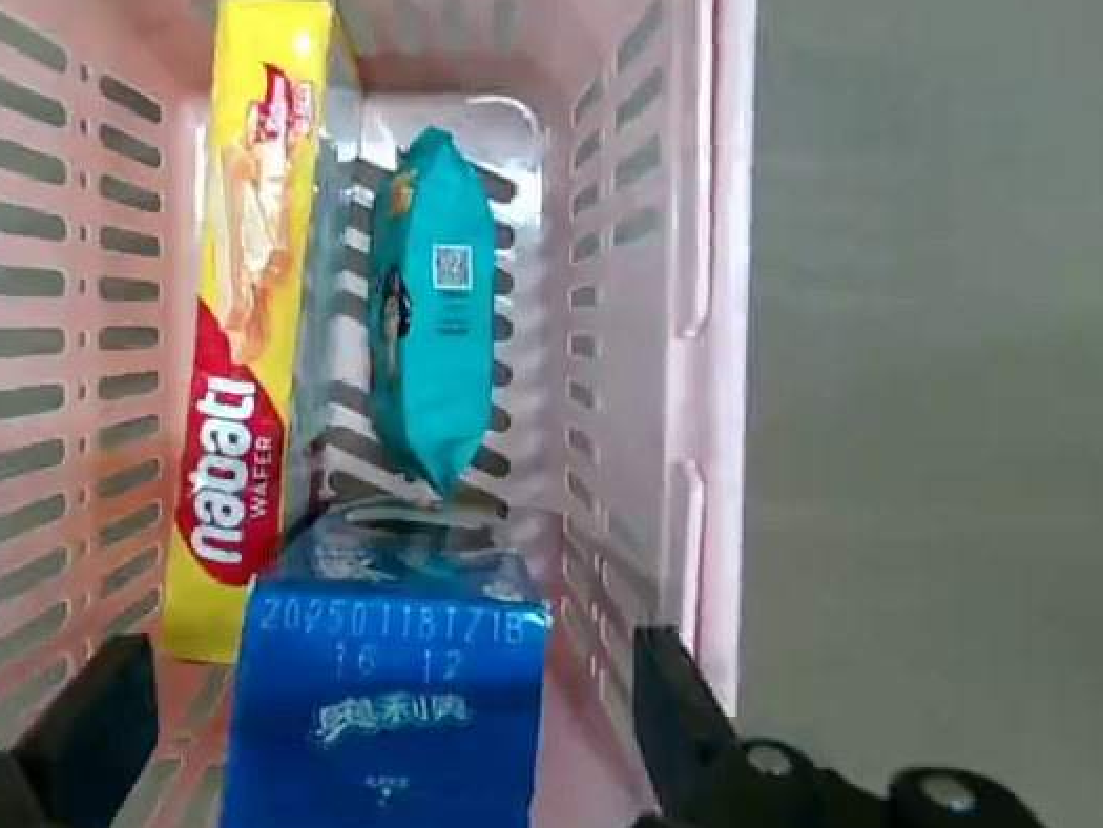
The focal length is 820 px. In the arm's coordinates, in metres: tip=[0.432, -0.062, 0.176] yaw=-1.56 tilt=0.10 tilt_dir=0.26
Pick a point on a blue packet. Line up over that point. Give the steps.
Blue packet: at (385, 726)
Spot straight below the gripper: (402, 635)
Offset right in the image: about -0.003 m
Offset up in the image: about -0.017 m
Image right, in the arm's axes = (cos(yaw), sin(yaw)) = (cos(-1.56), sin(-1.56)) = (0.011, -1.000)
Image up, in the arm's axes = (-sin(yaw), cos(yaw)) = (1.000, 0.011)
Move = offset right * image right + offset up * image up = -0.003 * (0.011, -1.000) + (-0.017) * (1.000, 0.011) = (-0.017, 0.003) m
New position = tip + move = (0.432, -0.062) + (-0.017, 0.003) = (0.415, -0.059) m
Length of the move = sqrt((-0.017)^2 + 0.003^2) = 0.017 m
Lined up to begin with (within 0.02 m)? 0.017 < 0.02, so yes
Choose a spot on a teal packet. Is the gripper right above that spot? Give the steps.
Teal packet: at (431, 232)
Spot straight below the gripper: (402, 635)
Offset right in the image: about 0.001 m
Offset up in the image: about 0.092 m
Image right, in the arm's axes = (cos(yaw), sin(yaw)) = (cos(-1.56), sin(-1.56)) = (0.011, -1.000)
Image up, in the arm's axes = (-sin(yaw), cos(yaw)) = (1.000, 0.011)
Move = offset right * image right + offset up * image up = 0.001 * (0.011, -1.000) + 0.092 * (1.000, 0.011) = (0.092, 0.000) m
New position = tip + move = (0.432, -0.062) + (0.092, 0.000) = (0.524, -0.062) m
Length of the move = sqrt(0.092^2 + 0.000^2) = 0.092 m
Lined up (within 0.02 m)? 0.092 >= 0.02, so no
